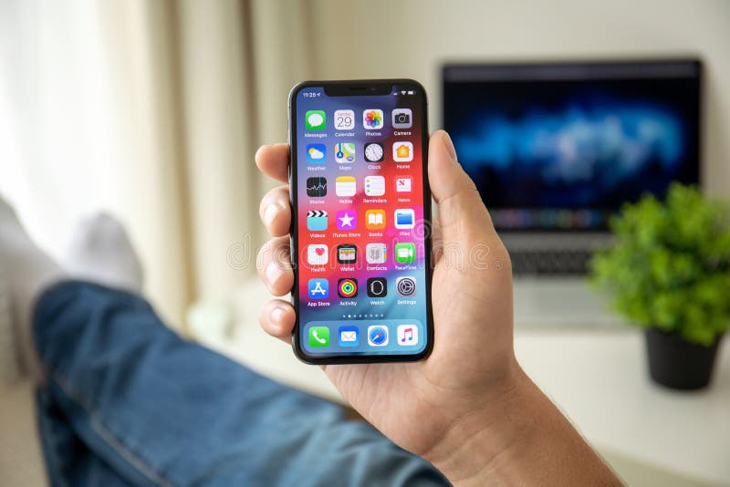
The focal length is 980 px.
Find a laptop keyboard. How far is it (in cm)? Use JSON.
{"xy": [550, 262], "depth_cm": 111.5}
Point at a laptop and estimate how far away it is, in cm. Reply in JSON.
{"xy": [569, 161], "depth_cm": 113.7}
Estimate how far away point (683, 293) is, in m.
0.793
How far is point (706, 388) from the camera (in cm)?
83.5
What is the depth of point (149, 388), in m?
0.743
